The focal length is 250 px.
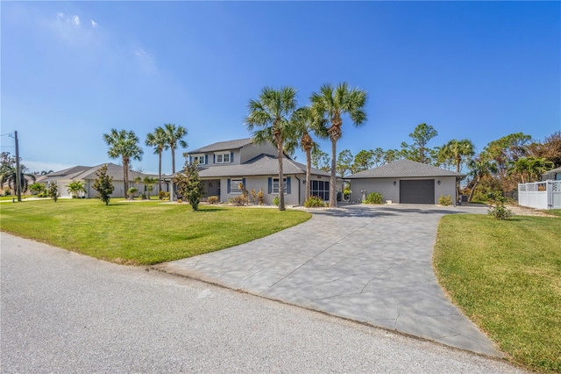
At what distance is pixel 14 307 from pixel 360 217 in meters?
13.1

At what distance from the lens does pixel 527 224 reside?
34.8 feet

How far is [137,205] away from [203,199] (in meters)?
6.45

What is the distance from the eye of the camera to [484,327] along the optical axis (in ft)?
9.91

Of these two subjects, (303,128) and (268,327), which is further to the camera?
(303,128)

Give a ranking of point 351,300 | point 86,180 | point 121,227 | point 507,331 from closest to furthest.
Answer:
point 507,331 → point 351,300 → point 121,227 → point 86,180

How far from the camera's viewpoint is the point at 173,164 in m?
33.7

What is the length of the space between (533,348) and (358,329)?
5.51 ft

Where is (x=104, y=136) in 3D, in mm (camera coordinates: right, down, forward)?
(-24410, -7000, 35031)

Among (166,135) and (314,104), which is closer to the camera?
(314,104)

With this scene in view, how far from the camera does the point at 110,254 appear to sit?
6.87 m

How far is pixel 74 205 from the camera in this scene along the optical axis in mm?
22359

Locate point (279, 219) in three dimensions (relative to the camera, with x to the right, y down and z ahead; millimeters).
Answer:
(-66, 1640, 12586)

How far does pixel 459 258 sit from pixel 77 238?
11968mm

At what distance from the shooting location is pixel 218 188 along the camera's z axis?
2580 cm

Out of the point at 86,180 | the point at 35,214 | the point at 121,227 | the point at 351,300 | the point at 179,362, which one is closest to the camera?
the point at 179,362

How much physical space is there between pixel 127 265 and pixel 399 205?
834 inches

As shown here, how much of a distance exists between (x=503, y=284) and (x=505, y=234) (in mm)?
5583

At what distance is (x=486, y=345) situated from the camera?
2705 mm

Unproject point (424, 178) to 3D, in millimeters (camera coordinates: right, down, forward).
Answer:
(13310, -769, 23281)

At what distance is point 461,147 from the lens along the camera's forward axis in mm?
31422

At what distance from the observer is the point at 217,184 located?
25.9m

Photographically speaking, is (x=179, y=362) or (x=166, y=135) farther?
(x=166, y=135)
